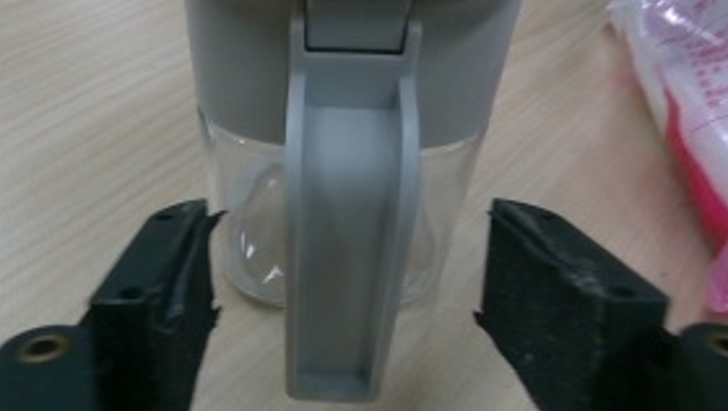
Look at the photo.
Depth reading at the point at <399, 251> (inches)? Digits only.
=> 4.2
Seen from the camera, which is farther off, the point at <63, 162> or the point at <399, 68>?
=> point at <63, 162>
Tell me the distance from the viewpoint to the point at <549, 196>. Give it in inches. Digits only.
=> 8.8
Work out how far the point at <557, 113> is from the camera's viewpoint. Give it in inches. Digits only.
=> 10.4
